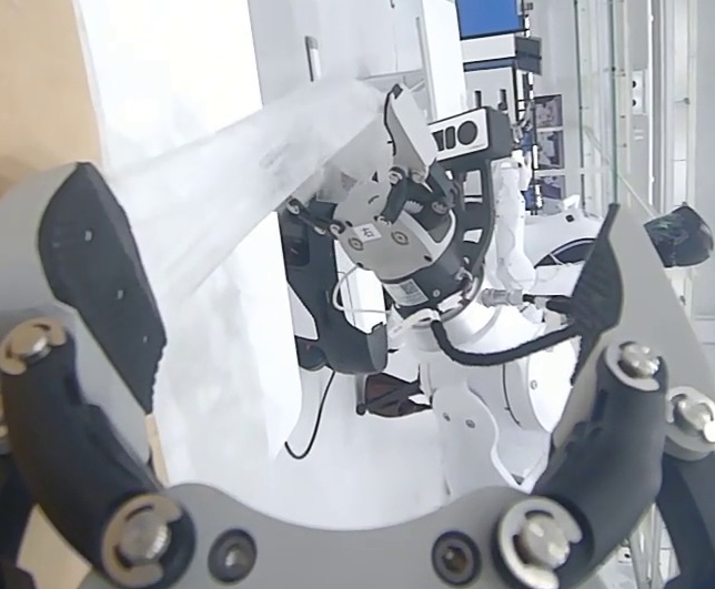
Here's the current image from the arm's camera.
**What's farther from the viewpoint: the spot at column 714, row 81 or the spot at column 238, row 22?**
The spot at column 714, row 81

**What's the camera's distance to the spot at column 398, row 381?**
Roughly 274.6 centimeters

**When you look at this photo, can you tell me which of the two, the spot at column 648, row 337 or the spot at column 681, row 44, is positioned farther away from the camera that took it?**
The spot at column 681, row 44

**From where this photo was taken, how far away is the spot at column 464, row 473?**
Roughly 39.9 centimeters

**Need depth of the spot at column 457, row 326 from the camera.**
Roughly 35.2 centimeters

